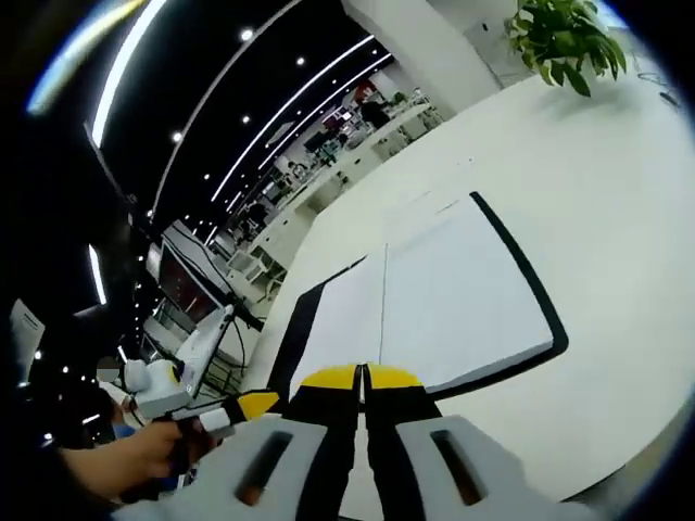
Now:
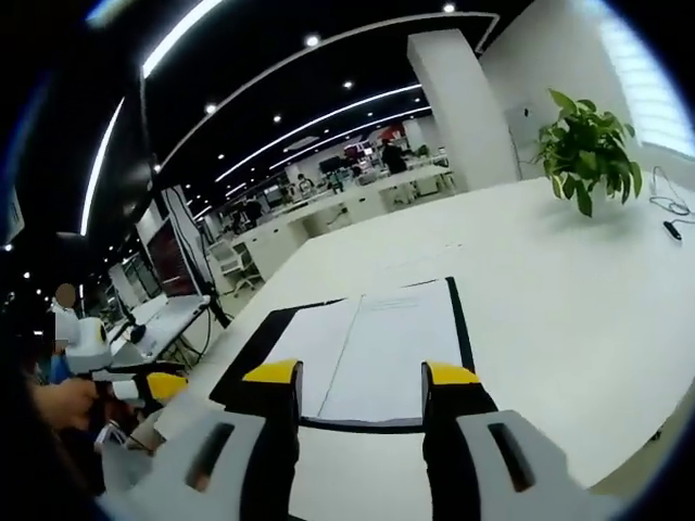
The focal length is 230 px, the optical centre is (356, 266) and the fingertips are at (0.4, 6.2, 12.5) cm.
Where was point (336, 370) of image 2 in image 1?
[382, 329]
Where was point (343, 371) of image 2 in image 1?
[391, 330]
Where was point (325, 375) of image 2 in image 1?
[373, 339]
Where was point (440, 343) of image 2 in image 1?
[488, 259]
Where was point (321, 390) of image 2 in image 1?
[373, 356]
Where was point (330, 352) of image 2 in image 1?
[371, 311]
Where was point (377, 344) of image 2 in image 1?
[418, 286]
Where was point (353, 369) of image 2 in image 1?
[401, 323]
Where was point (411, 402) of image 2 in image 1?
[477, 341]
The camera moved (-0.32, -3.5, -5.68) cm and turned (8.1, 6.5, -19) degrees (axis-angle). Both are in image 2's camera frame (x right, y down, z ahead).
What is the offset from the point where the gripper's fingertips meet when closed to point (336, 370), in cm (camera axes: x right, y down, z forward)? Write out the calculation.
Match in image 1: (382, 329)
Lens distortion: small
Corrected for the turn = (382, 329) rotated by (-8.1, -6.5, 19) degrees = (328, 366)
Parallax in x = 328 - 336 = -8 px, too small to triangulate
Depth ≈ 32.8 cm
Right of the camera ≈ -3.1 cm
Down from the camera ≈ 16.1 cm
Offset = (right, down, depth) - fingertips = (-3.1, 16.1, 32.8) - (0.4, 6.2, 12.5) = (-3.5, 9.9, 20.3) cm
Would the fingertips close on that exact spot? no
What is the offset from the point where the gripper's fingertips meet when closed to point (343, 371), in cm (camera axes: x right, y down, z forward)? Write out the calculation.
Match in image 1: (391, 330)
Lens distortion: small
Corrected for the turn = (391, 330) rotated by (-8.1, -6.5, 19) degrees = (337, 370)
Parallax in x = 337 - 343 = -6 px, too small to triangulate
Depth ≈ 32.1 cm
Right of the camera ≈ -1.9 cm
Down from the camera ≈ 15.9 cm
Offset = (right, down, depth) - fingertips = (-1.9, 15.9, 32.1) - (0.4, 6.2, 12.5) = (-2.3, 9.7, 19.6) cm
Would the fingertips close on that exact spot? no
